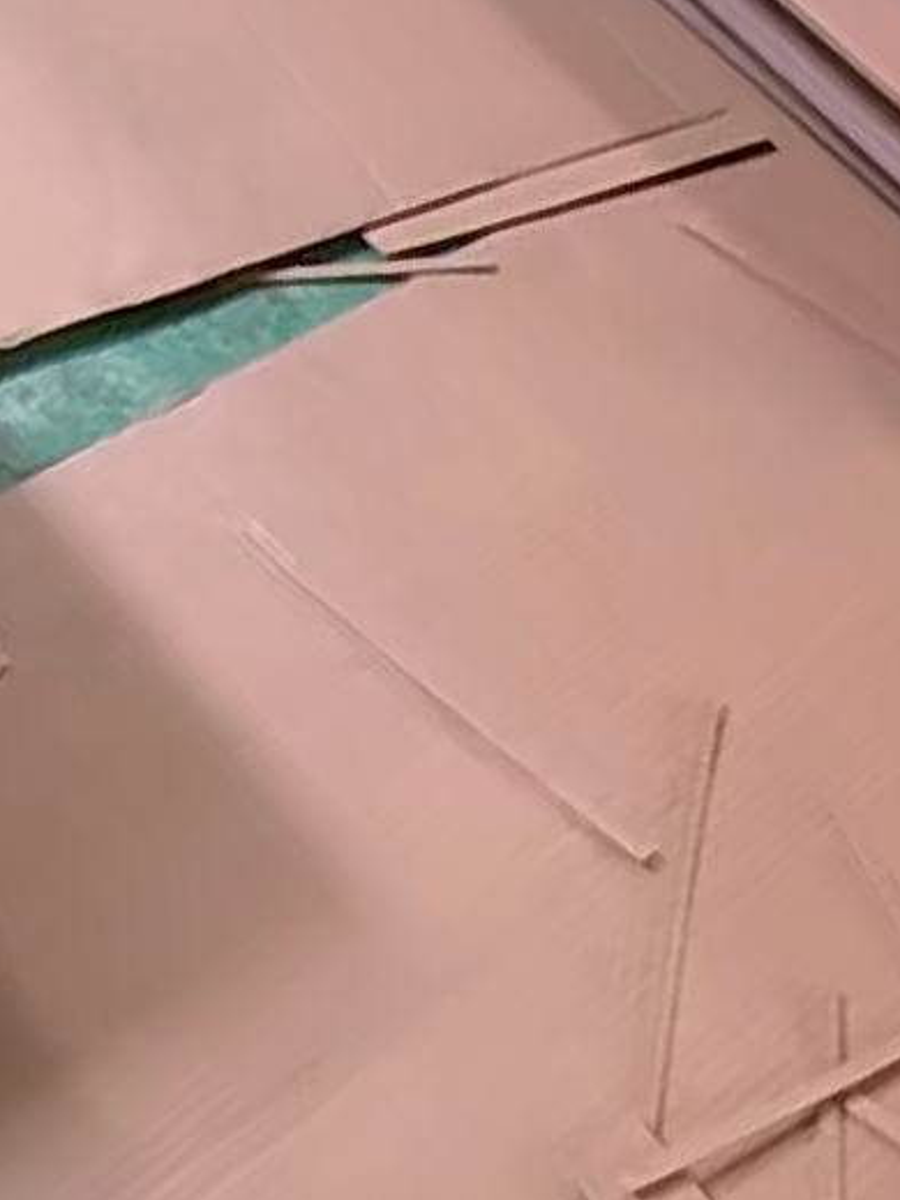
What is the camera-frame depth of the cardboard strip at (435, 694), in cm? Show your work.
Edge pixels: (242, 534), (657, 869)
True span across the view: about 22.2 cm
Span in pixels = sqrt((657 - 242)^2 + (869 - 534)^2) = 533 px
Focal length: about 1550 px
Depth = focal length * true span / span in pixels = 1550 * 22.2 / 533 = 64.6 cm
